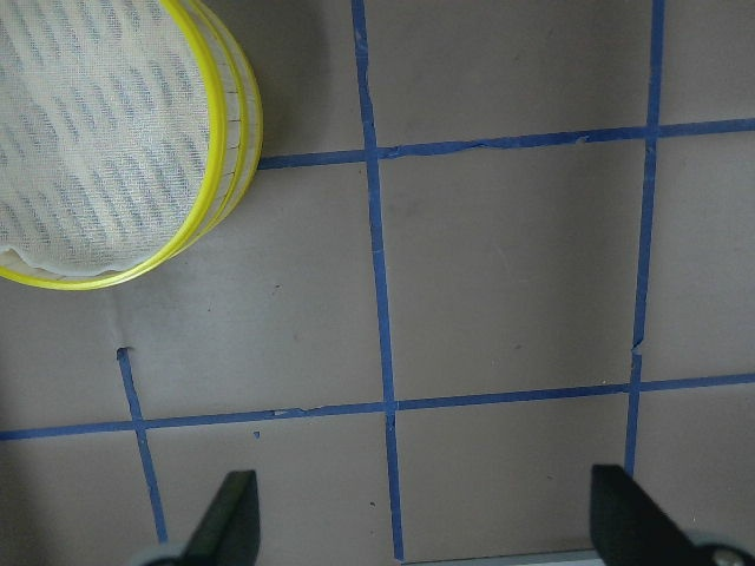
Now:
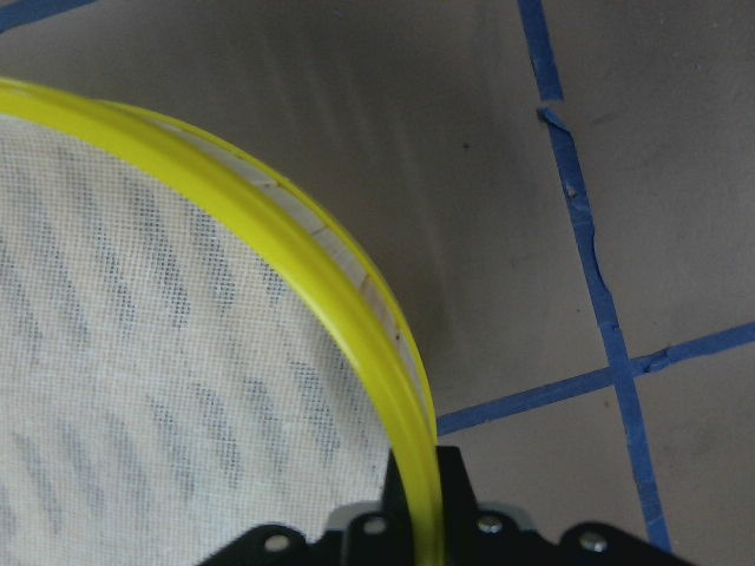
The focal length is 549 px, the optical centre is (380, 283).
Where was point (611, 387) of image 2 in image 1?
[364, 162]
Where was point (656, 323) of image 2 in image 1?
[395, 129]
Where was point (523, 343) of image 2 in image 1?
[317, 123]
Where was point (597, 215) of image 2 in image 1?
[370, 54]
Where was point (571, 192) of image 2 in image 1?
[357, 37]
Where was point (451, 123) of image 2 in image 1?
out of view
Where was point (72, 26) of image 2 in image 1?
out of view
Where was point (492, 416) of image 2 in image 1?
[293, 164]
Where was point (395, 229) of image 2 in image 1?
[253, 35]
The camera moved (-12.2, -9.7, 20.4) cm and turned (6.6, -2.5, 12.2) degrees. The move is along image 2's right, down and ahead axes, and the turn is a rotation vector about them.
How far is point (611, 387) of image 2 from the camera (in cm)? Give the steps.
In image 1: (364, 162)
Lens distortion: small
Corrected for the turn = (364, 162) rotated by (-6.6, 2.5, -12.2) degrees = (370, 230)
Disparity in x = 370 - 611 = -241 px
Pixels from centre = 370 - 380 = -10 px
Depth = (focal length · move right - pixels from centre · move ahead) / disparity = (549 · (-12.2) - (-10) · 20.4) / (-241) = (-6697.8 - (-204)) / (-241) = -6493.8 / (-241) = 26.9 cm
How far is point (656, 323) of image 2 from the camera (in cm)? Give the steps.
In image 1: (395, 129)
Lens distortion: small
Corrected for the turn = (395, 129) rotated by (-6.6, 2.5, -12.2) degrees = (393, 193)
Disparity in x = 393 - 656 = -263 px
Pixels from centre = 393 - 380 = 13 px
Depth = (focal length · move right - pixels from centre · move ahead) / disparity = (549 · (-12.2) - 13 · 20.4) / (-263) = (-6697.8 - 265.2) / (-263) = -6963 / (-263) = 26.5 cm
